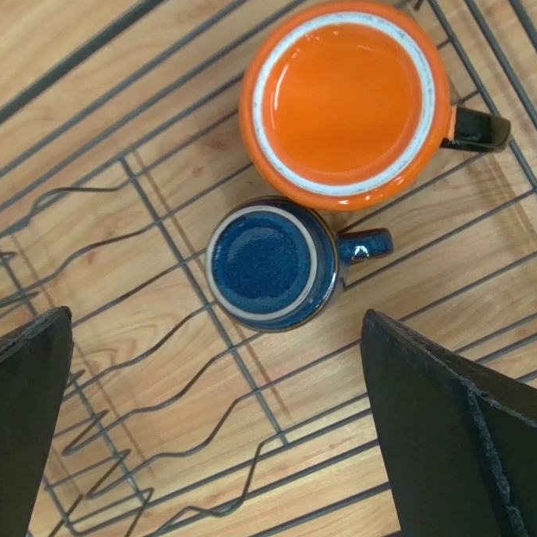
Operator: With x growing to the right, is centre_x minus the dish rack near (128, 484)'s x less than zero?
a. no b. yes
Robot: a
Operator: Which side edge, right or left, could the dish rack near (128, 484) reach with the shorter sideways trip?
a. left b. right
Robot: a
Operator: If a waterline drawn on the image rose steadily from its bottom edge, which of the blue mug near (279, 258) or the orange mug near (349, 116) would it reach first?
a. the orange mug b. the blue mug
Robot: b
